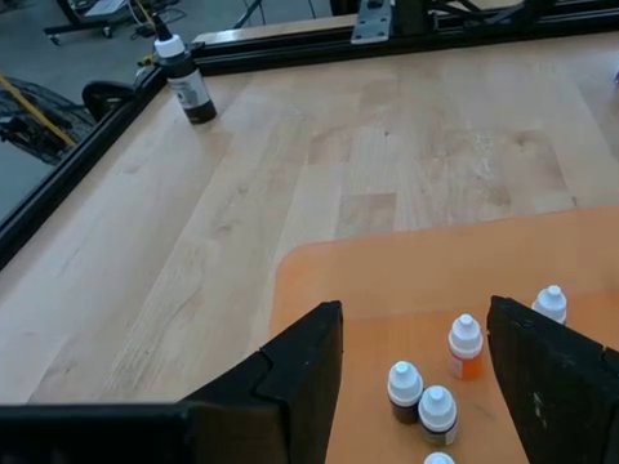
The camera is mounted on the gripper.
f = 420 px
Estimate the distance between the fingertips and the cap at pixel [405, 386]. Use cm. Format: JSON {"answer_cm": 10.6}
